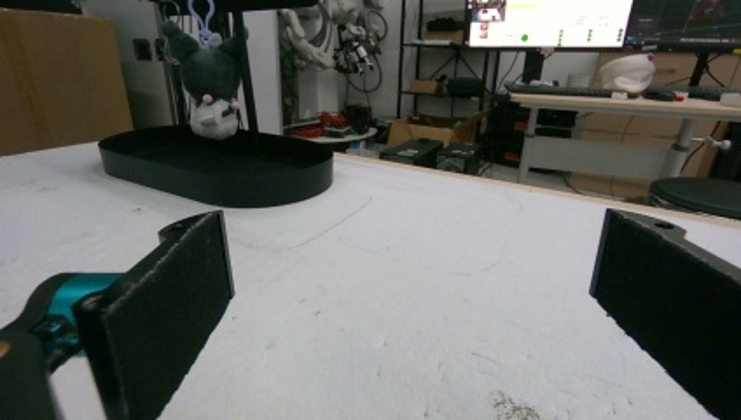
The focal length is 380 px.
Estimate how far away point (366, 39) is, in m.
3.08
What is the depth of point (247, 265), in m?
0.25
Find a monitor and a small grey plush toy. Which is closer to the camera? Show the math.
Monitor: at (507, 23), depth ≈ 152.5 cm
Small grey plush toy: at (208, 65), depth ≈ 42.3 cm
Comparison: 42.3 < 152.5
Closer to the camera: small grey plush toy
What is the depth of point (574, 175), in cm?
229.0
